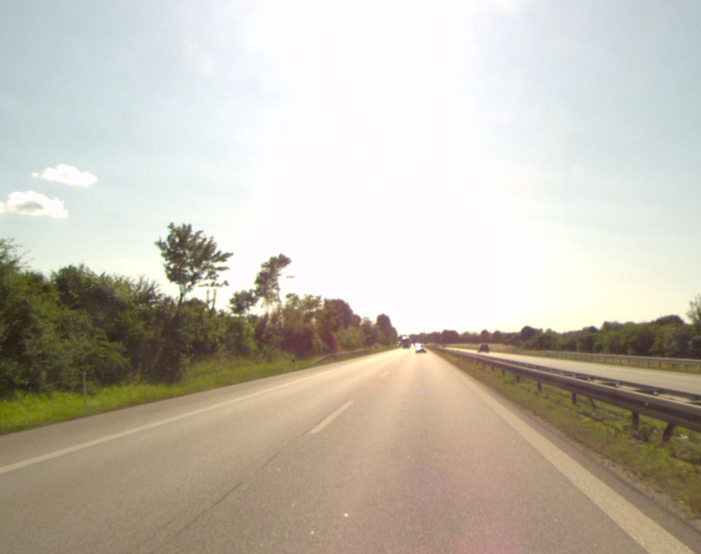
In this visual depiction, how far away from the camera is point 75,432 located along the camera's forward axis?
1306cm

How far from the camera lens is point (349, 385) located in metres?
23.7

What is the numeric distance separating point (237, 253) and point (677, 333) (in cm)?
4207

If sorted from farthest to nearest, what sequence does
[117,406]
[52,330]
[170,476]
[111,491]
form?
[52,330]
[117,406]
[170,476]
[111,491]

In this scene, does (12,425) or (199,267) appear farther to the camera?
(199,267)

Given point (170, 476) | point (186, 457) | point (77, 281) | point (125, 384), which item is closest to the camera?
point (170, 476)

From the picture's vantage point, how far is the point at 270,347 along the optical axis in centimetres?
5002

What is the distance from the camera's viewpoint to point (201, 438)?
11220 millimetres

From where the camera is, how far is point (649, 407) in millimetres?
7689

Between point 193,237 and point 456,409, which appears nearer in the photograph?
point 456,409

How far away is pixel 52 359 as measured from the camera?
2135 centimetres

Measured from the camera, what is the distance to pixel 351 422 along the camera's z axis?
12.7m

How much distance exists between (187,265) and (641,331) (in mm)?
50650

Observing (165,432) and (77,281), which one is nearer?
(165,432)

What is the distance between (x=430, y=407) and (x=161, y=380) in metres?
17.0

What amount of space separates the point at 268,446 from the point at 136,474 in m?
2.35

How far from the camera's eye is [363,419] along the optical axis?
13071 mm

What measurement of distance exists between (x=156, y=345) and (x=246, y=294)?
34.0 meters

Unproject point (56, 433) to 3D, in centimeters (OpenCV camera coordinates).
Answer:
(-602, 331, 1303)

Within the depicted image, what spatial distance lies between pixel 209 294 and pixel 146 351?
1375 cm

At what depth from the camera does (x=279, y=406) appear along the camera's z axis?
16721 mm

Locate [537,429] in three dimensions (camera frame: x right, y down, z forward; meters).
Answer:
(3.49, 2.81, 10.57)

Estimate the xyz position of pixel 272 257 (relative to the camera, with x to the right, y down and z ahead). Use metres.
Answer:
(-7.89, -1.85, 66.93)
